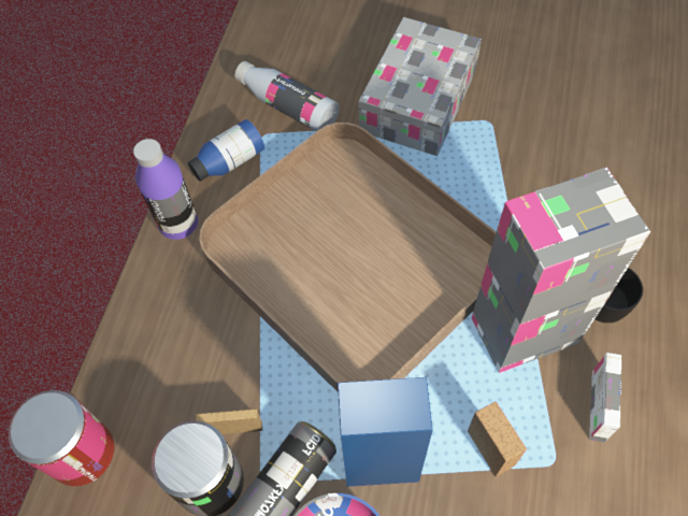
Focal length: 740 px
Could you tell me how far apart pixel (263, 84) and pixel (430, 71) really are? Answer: ~9.0 inches
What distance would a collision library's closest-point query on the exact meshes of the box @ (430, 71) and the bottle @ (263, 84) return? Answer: ~1.4 inches
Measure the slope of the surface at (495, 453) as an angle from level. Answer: ~89°
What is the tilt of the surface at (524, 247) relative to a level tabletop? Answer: ~89°
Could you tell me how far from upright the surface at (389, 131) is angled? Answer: ~0°
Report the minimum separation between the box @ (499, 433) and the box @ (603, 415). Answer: ~3.5 inches
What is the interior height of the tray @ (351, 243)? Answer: ~1.2 inches
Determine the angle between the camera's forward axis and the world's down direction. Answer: ~29°
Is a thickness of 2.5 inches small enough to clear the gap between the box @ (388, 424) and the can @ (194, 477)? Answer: yep
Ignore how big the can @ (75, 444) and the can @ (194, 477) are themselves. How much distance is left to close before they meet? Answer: ~3.0 inches
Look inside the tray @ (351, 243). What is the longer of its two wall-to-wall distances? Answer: ~12.1 inches
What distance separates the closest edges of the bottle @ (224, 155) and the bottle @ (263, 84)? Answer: ~1.9 inches
